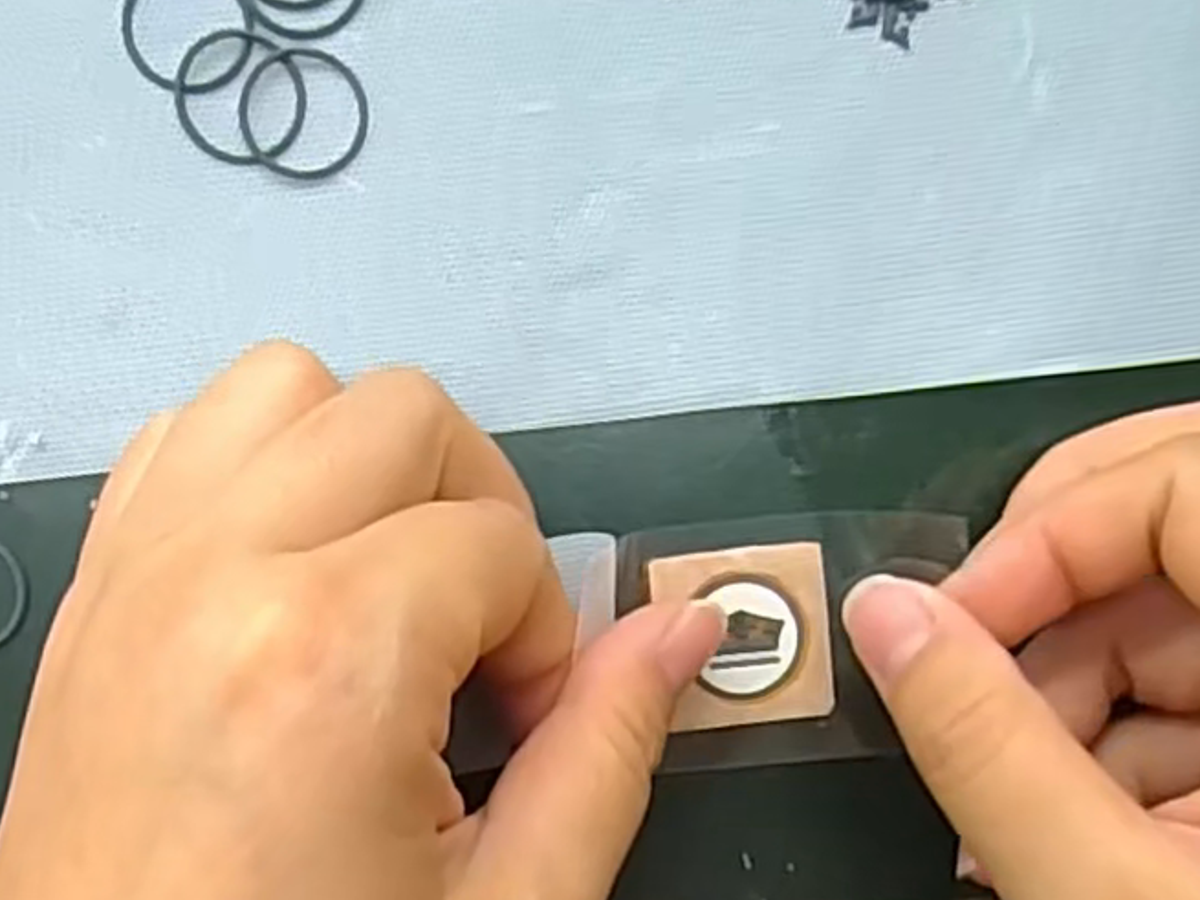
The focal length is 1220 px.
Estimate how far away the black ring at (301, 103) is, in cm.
19.5
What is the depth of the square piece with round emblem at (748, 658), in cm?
20.1
